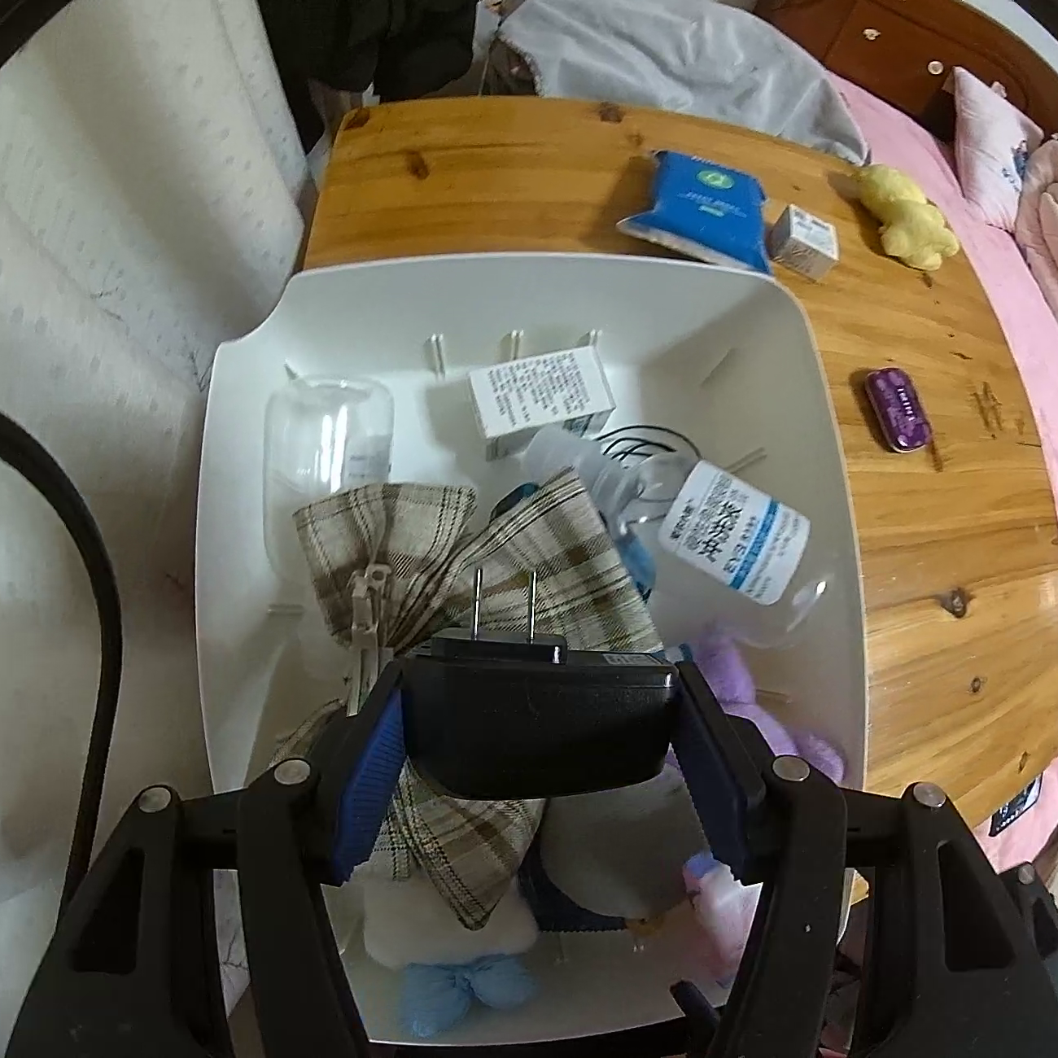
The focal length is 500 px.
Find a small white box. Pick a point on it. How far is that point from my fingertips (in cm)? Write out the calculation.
Where the fingertips would meet: at (532, 666), depth ≈ 13.1 cm
Small white box: at (523, 395), depth ≈ 20.1 cm
Ahead = object depth - fingertip depth = 20.1 - 13.1 = 7.0 cm
Right of the fingertips ≈ -0.4 cm
Down from the fingertips ≈ -9.3 cm
Distance = √(ahead² + right² + down²) = √(7.0² + (-0.4)² + (-9.3)²) = 11.6 cm
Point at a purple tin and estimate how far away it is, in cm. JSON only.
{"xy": [894, 398], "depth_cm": 24.1}
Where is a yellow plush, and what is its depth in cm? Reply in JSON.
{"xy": [889, 200], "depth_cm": 26.4}
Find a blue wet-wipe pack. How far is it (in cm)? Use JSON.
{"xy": [704, 215], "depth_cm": 22.0}
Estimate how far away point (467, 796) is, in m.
0.095
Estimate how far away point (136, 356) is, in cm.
15.2
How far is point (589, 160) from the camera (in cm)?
27.1
